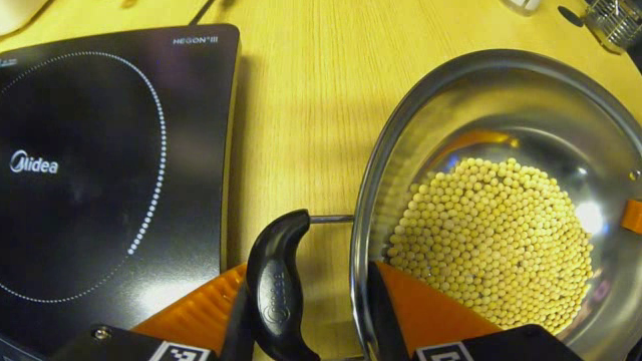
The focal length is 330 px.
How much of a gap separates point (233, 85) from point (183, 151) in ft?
0.189

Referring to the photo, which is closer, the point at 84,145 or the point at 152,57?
the point at 84,145

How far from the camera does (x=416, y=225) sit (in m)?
0.188

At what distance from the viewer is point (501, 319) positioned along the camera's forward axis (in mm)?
166

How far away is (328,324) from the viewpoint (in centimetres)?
18.0

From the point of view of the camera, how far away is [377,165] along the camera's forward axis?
0.133 metres

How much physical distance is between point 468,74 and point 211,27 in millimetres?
180

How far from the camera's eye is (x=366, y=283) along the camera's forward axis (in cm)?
12.4

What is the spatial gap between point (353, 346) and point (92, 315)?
0.496 ft

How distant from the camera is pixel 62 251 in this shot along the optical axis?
5.24 inches

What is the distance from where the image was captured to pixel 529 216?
0.194 meters

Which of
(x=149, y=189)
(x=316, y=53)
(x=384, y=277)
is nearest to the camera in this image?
(x=384, y=277)

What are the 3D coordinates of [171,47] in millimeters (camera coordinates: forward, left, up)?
(188, 106, 102)

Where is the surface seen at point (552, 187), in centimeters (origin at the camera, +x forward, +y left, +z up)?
(20.0, -17.6, -1.3)

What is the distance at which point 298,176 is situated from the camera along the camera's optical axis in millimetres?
213

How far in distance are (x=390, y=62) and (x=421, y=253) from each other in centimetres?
18.3

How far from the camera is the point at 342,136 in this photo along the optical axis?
8.92 inches

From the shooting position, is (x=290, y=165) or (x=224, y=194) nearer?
(x=224, y=194)

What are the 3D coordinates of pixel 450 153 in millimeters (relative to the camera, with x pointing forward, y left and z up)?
(198, -85, 18)

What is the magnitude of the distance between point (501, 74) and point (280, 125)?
154 mm

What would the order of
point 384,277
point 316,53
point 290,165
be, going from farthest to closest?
point 316,53 → point 290,165 → point 384,277

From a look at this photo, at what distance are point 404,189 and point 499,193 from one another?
75mm

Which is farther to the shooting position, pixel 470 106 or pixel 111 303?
pixel 470 106
